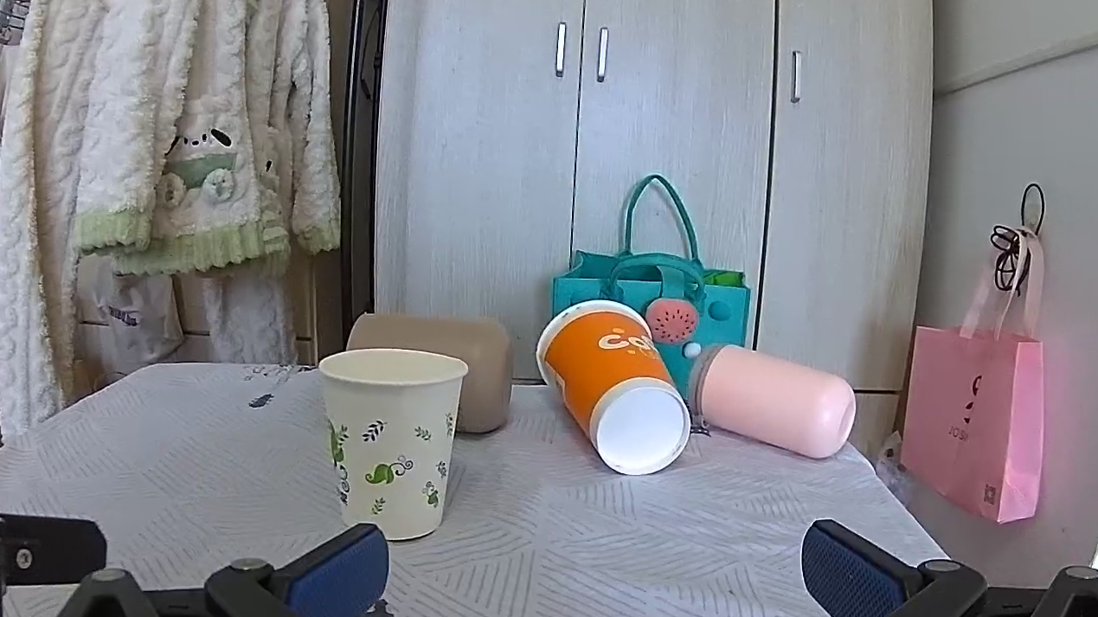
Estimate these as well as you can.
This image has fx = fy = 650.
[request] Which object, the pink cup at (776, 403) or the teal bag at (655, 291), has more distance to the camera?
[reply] The teal bag
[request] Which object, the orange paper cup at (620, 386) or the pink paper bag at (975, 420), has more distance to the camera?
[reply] The pink paper bag
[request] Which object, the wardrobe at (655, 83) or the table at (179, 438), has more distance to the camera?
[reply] The wardrobe
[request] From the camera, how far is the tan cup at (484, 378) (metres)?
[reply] Around 0.404 metres
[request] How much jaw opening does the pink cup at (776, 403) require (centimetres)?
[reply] Around 6.0 centimetres
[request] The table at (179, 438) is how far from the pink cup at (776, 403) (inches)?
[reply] Around 16.1 inches
